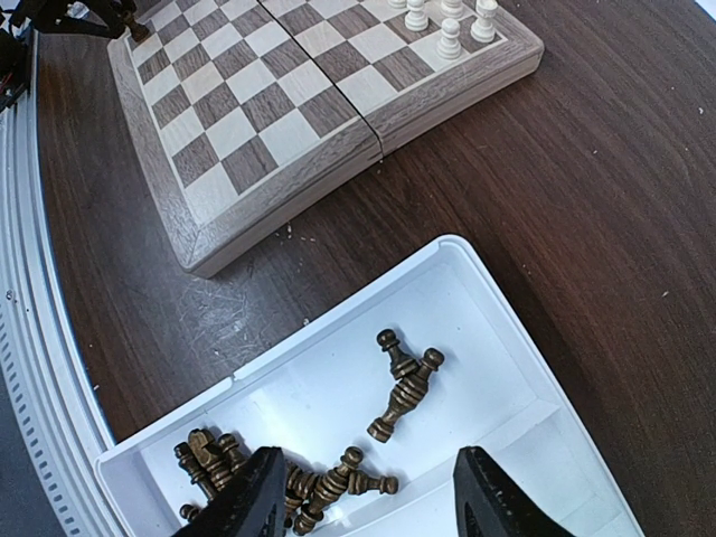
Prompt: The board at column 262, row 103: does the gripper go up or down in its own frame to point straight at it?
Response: Up

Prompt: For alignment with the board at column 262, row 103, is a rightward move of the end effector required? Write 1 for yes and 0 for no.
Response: 0

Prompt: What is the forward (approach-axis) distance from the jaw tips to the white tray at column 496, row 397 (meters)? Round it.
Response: 0.09 meters

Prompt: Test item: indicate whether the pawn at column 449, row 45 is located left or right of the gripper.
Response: Right

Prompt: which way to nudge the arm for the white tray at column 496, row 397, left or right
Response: Right

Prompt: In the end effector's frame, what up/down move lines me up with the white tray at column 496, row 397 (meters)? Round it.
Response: 0.06 meters down

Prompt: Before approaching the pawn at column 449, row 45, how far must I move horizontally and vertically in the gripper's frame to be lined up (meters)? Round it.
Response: 0.05 meters right, 0.13 meters up

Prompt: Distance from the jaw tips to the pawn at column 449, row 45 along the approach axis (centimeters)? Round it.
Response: 19 centimeters

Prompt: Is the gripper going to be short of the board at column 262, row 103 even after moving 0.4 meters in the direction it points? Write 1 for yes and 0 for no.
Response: 0

